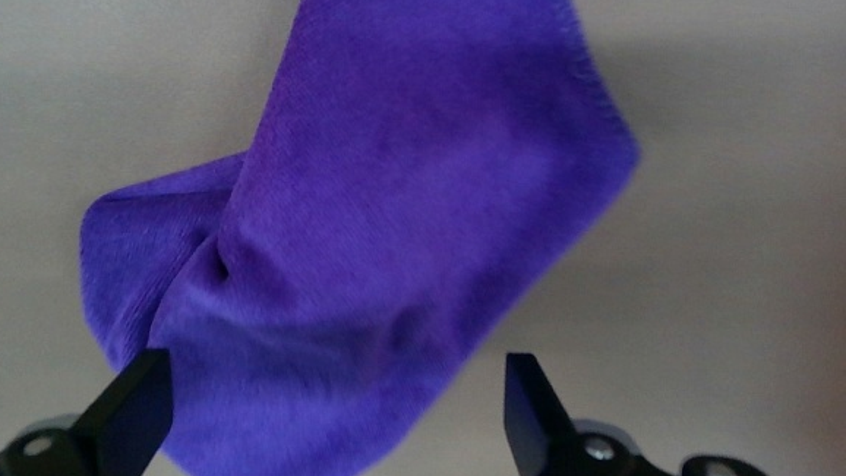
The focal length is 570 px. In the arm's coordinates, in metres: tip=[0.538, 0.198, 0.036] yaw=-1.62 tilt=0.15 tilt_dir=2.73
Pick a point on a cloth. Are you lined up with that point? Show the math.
Cloth: pixel (316, 273)
Spot straight below the gripper: (347, 341)
Error right in the image ≈ -0.008 m
Error up in the image ≈ 0.026 m
Image right, in the arm's axes = (cos(yaw), sin(yaw)) = (cos(-1.62), sin(-1.62)) = (-0.049, -0.999)
Image up, in the arm's axes = (-sin(yaw), cos(yaw)) = (0.999, -0.049)
Move = error right × image right + error up × image up = -0.008 × (-0.049, -0.999) + 0.026 × (0.999, -0.049) = (0.026, 0.007) m
Target = tip + move = (0.538, 0.198) + (0.026, 0.007) = (0.564, 0.205) m
Distance to move = √(0.026² + 0.007²) = 0.027 m
Lined up (within 0.02 m)? 0.027 ≥ 0.02, so no
